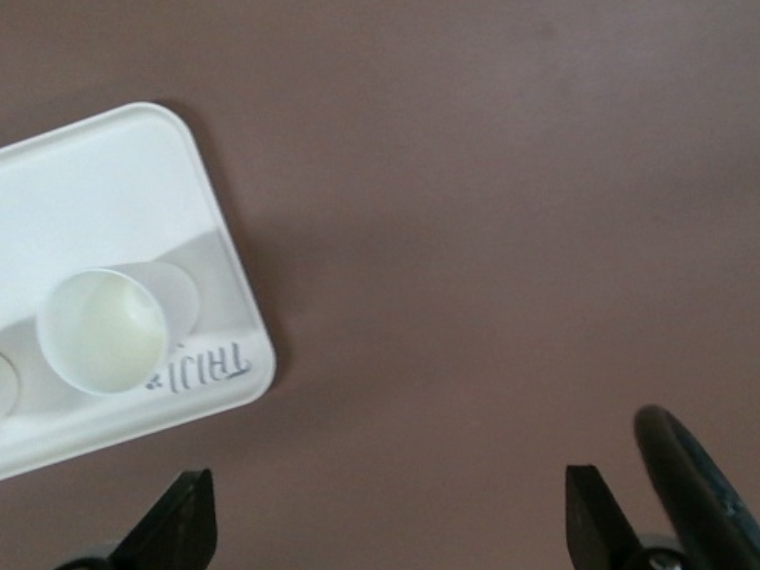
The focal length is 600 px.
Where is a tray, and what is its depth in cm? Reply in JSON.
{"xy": [71, 194], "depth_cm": 41.1}
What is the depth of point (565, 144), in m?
0.408
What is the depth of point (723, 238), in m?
0.417
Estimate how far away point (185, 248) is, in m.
0.417
